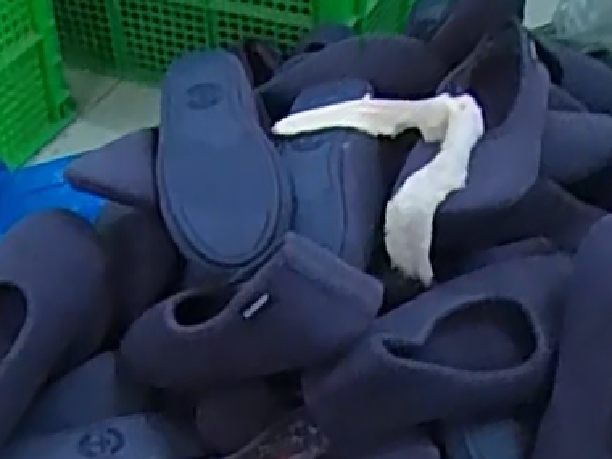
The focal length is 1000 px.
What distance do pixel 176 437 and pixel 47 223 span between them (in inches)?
8.05

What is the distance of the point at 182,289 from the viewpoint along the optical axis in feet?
2.558

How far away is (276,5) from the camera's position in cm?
136.9

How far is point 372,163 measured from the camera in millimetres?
818

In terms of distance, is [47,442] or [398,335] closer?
[398,335]

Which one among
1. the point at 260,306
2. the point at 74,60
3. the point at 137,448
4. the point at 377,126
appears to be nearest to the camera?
the point at 260,306

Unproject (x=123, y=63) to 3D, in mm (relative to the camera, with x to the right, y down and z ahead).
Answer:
(-290, -264, 1569)

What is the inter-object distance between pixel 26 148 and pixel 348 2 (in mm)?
487

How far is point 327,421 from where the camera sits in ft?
2.193

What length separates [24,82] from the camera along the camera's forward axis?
131.0cm

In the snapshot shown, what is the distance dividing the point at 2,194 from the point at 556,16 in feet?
2.682

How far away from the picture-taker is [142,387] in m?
0.786

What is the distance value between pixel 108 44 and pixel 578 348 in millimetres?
1030

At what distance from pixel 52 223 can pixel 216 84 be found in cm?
18.4

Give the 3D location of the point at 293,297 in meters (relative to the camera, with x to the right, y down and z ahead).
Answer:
(-0.008, 0.045, 0.658)

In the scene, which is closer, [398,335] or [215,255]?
[398,335]

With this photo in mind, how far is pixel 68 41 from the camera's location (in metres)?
1.546

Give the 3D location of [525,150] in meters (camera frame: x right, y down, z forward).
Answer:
(0.174, -0.063, 0.809)

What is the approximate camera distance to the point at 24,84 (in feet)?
4.303

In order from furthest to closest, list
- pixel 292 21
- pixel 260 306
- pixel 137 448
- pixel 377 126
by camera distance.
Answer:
pixel 292 21, pixel 377 126, pixel 137 448, pixel 260 306

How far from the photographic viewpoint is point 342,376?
655 millimetres

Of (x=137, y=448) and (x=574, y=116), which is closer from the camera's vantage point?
(x=137, y=448)

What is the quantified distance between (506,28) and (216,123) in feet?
0.886
